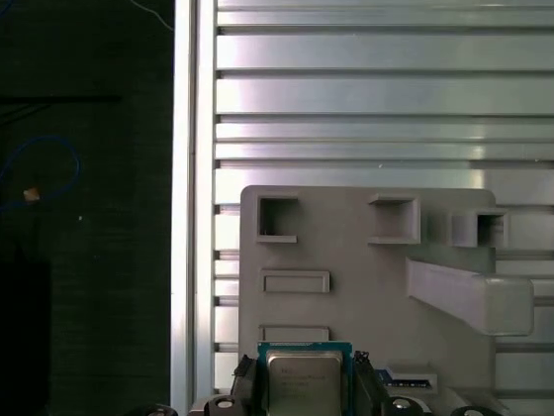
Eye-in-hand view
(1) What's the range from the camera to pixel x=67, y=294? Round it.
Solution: 1.18 metres
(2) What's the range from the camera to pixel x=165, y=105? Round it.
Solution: 1.22 metres
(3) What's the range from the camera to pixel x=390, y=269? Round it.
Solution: 0.33 metres
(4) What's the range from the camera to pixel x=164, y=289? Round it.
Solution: 1.17 metres
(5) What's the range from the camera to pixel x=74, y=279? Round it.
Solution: 1.19 metres
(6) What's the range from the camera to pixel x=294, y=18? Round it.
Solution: 0.35 metres
